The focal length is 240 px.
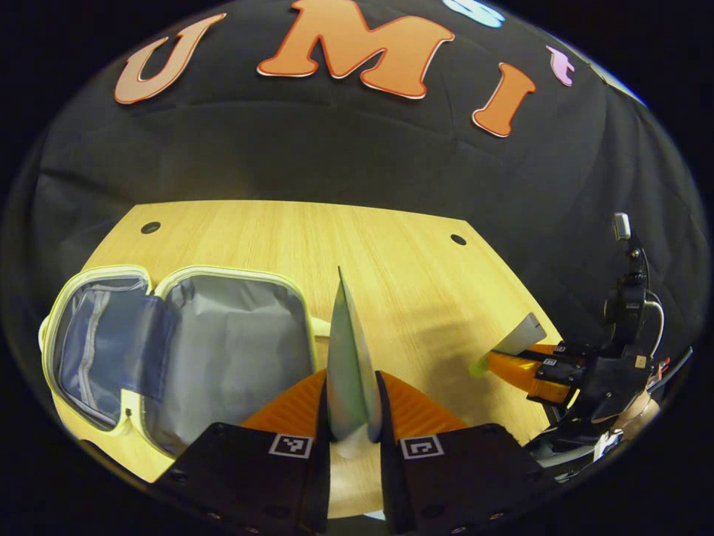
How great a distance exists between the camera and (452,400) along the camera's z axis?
0.291 meters

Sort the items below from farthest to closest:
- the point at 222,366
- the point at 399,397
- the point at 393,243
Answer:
the point at 393,243 > the point at 222,366 > the point at 399,397

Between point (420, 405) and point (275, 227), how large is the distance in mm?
539

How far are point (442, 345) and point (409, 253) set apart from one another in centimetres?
28.1

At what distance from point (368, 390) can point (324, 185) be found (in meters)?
0.614

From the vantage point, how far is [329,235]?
22.32 inches

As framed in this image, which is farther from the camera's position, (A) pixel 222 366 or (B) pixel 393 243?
(B) pixel 393 243

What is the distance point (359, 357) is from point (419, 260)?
49.7cm

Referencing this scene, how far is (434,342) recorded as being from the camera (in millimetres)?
383

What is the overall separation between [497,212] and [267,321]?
0.933 meters

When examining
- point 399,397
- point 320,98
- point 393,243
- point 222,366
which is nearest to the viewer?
point 399,397

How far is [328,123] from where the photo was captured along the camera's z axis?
0.449 m

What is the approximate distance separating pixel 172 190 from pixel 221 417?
622mm

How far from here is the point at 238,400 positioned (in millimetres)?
228

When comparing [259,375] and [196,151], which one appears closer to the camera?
[259,375]

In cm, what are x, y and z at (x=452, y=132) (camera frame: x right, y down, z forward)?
(25.9, -41.7, 50.8)

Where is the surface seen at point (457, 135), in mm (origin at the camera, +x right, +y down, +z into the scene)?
(278, -414, 519)

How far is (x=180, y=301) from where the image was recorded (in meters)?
0.287

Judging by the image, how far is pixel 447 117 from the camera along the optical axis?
46.8cm

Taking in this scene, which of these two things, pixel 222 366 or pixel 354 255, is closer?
pixel 222 366

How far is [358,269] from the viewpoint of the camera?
49.3 cm

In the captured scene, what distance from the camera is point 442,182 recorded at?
668 millimetres

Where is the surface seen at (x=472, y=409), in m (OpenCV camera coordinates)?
(0.183, 0.249, 0.279)
